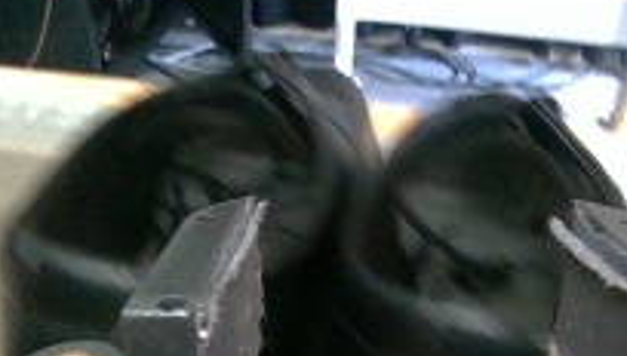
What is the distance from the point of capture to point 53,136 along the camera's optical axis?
15.20 inches

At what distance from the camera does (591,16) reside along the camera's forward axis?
1.319 meters

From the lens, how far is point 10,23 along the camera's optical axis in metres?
1.284

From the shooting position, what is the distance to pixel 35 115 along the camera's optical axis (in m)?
0.406

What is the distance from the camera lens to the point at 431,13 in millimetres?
1457

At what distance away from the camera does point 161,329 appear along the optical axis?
7.2cm

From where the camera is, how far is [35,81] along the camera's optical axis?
1.465 feet

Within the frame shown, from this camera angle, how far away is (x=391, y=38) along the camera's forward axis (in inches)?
89.71

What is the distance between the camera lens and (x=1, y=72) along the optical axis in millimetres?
457

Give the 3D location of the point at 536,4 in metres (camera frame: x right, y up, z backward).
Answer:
(0.450, 0.348, -1.349)
